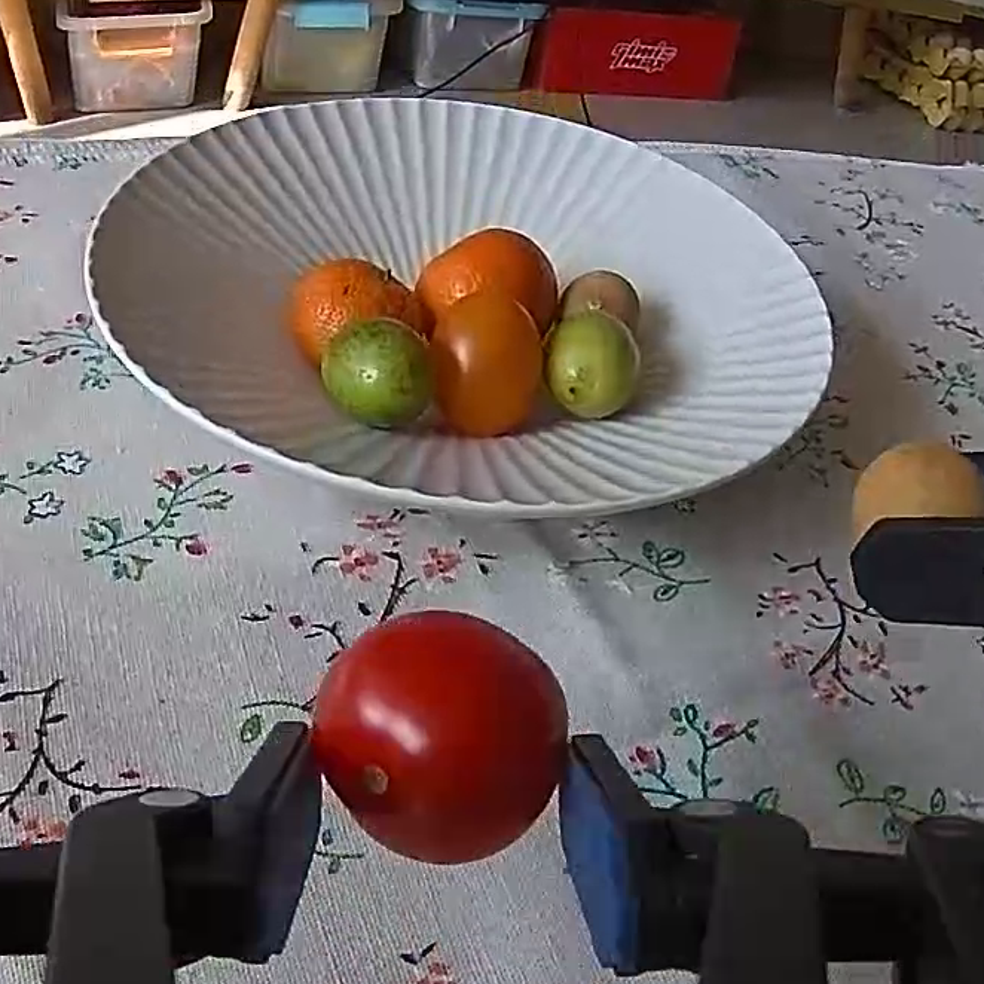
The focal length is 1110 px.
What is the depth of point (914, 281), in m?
0.433
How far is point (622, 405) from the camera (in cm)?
28.9
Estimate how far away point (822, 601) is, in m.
0.279
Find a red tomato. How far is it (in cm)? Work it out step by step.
Pixel: (437, 735)
Edges: (352, 645), (532, 825)
Size in the image = sqrt((532 - 352)^2 + (825 - 645)^2) = 255 px
Actual size ≈ 3.4 cm
Distance = focal length * actual size / size in the image = 1110 * 3.4 / 255 = 14.8 cm
